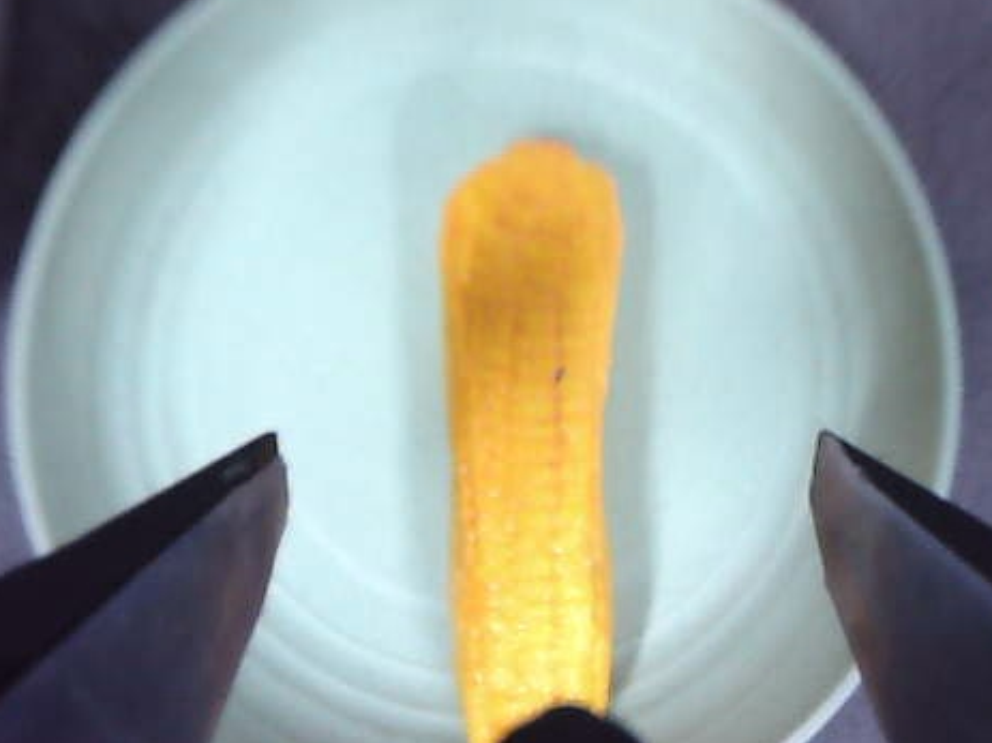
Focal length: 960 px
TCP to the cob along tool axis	5.2 centimetres
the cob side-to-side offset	left: 0.4 centimetres
